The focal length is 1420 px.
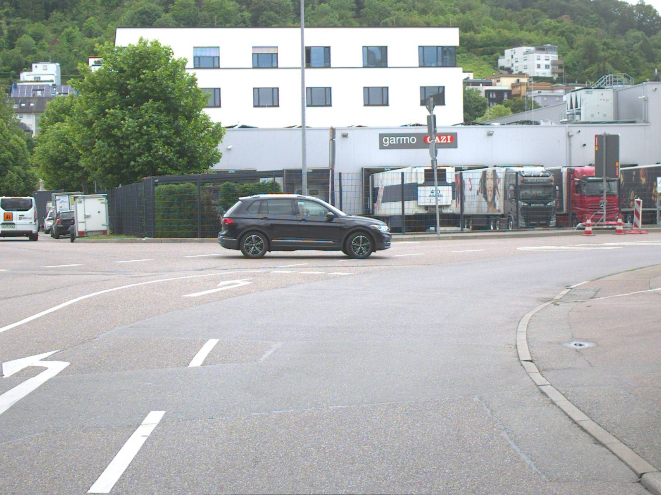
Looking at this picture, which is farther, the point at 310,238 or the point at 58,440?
the point at 310,238

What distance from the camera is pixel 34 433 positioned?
31.4 feet

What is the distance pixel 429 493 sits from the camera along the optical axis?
770cm

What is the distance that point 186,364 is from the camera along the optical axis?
13.9 metres

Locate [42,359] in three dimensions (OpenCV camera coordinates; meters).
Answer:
(-2.87, 1.12, 14.07)

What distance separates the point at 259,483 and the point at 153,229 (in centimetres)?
4378

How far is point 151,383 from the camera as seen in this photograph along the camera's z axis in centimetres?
1224

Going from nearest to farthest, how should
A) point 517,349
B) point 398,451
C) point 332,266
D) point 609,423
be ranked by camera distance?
point 398,451, point 609,423, point 517,349, point 332,266

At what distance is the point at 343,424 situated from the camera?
10111 millimetres

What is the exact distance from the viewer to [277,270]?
104 ft

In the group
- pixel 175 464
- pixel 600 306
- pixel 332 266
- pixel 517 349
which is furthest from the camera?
pixel 332 266

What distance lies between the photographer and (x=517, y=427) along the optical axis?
10.1 m

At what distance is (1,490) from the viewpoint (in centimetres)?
755

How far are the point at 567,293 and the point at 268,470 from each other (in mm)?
18025

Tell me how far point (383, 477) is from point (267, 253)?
2771 centimetres

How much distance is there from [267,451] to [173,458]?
628 mm

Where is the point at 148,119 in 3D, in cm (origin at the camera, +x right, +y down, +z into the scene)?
(-797, -558, 6182)

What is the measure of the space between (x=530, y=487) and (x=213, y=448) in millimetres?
2167

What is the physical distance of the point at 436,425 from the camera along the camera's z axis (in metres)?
10.1

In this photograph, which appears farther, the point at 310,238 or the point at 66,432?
the point at 310,238

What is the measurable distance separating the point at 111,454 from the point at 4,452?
68 centimetres

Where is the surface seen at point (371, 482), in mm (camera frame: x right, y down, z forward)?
(230, 1326, 8032)

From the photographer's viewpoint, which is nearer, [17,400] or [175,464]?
[175,464]
